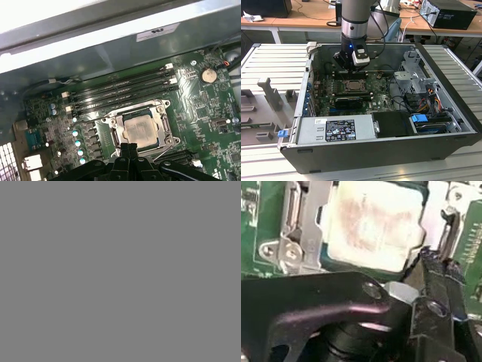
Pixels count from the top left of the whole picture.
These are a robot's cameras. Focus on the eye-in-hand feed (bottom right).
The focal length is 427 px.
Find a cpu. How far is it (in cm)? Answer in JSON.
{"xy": [373, 227], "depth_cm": 19.8}
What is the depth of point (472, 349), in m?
0.114
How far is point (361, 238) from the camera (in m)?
0.201
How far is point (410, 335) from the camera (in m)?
0.108
